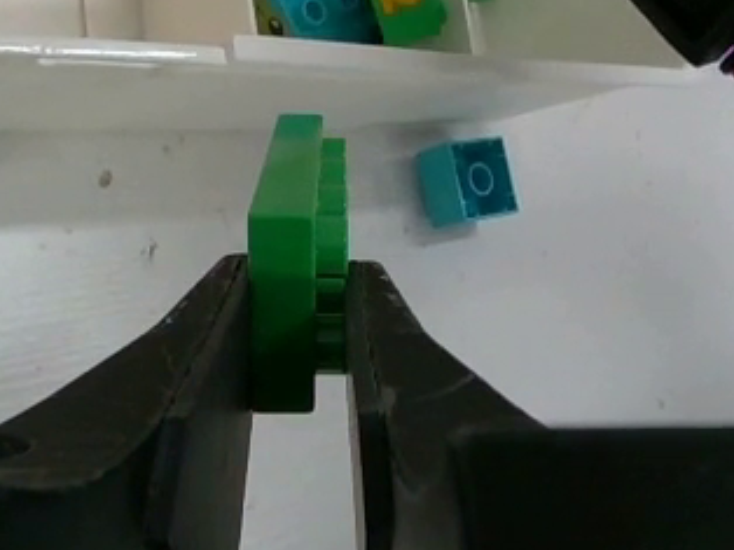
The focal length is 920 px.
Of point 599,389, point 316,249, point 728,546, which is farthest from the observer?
point 599,389

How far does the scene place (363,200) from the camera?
35.0 centimetres

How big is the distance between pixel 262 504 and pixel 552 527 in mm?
285

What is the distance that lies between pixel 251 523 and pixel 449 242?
0.14m

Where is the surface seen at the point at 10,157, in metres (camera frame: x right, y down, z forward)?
(-0.107, -0.035, 0.270)

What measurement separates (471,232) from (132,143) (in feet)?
0.49

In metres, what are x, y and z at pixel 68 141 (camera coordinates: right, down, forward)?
(-0.093, -0.042, 0.281)

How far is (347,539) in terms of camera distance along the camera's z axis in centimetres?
32.5

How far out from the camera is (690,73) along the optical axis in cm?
32.6

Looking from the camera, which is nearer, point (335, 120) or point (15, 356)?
point (15, 356)

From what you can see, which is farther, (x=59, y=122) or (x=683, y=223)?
(x=683, y=223)

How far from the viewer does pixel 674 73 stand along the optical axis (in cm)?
31.9

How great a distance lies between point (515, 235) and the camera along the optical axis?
0.40m

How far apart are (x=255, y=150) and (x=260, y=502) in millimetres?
119

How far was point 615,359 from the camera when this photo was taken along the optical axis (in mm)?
428

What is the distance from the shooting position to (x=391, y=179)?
0.36 metres

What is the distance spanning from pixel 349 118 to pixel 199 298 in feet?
0.68

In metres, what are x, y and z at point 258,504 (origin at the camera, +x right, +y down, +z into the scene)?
(-0.036, 0.074, 0.306)

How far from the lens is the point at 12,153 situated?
0.889 ft

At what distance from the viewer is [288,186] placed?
142mm

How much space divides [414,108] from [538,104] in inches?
2.18

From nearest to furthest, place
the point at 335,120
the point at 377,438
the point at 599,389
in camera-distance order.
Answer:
the point at 377,438 < the point at 335,120 < the point at 599,389

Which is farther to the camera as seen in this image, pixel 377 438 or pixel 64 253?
pixel 64 253
